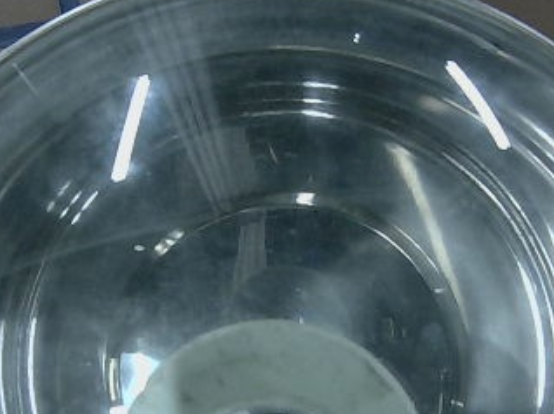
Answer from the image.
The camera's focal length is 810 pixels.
In this image, which is closer: point (x=40, y=49) or point (x=323, y=378)?
Answer:
point (x=323, y=378)
